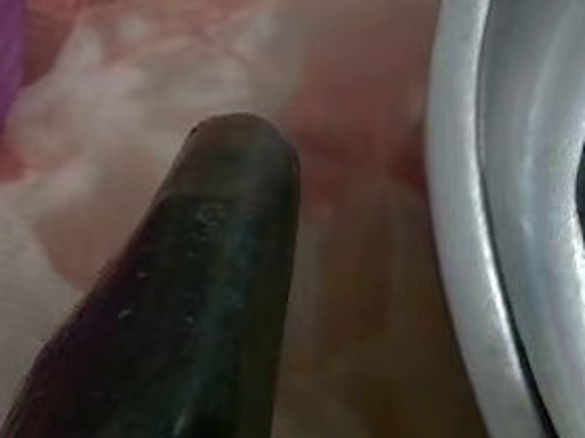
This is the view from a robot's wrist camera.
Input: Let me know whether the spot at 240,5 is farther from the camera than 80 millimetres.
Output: Yes.
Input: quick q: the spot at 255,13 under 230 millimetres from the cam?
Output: Yes.
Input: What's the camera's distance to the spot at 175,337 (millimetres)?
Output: Around 66 millimetres.
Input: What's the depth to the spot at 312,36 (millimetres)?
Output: Around 144 millimetres.
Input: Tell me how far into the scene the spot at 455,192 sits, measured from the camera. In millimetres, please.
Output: Around 91 millimetres.
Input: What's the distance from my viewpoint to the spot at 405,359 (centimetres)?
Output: Around 11.6 centimetres.
